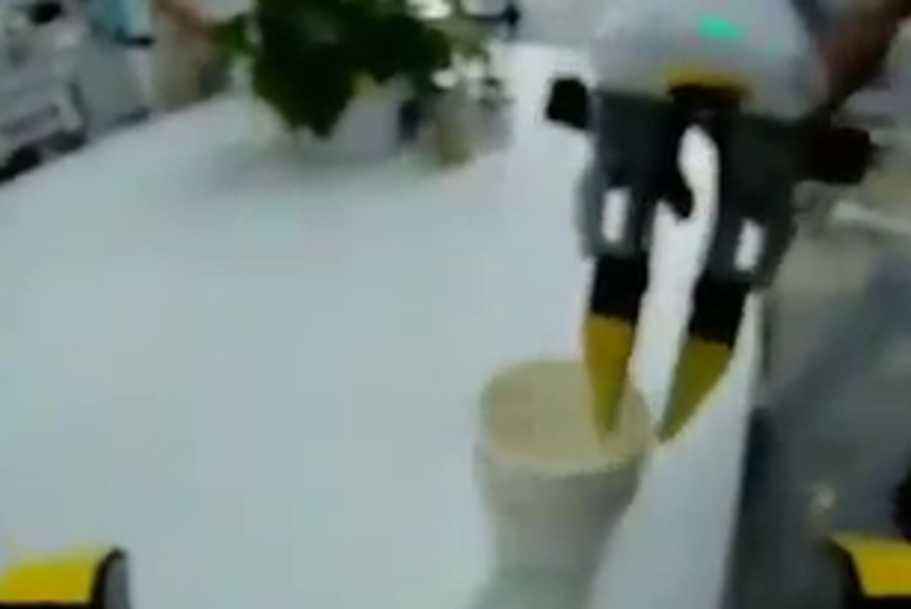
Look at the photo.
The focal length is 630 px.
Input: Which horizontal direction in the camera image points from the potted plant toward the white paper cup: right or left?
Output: Right.
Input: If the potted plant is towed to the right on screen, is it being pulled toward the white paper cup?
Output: Yes.
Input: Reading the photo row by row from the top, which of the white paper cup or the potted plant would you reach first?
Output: The potted plant.
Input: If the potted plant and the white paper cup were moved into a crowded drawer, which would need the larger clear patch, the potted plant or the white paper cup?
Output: The potted plant.
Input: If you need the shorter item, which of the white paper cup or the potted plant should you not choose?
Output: The potted plant.
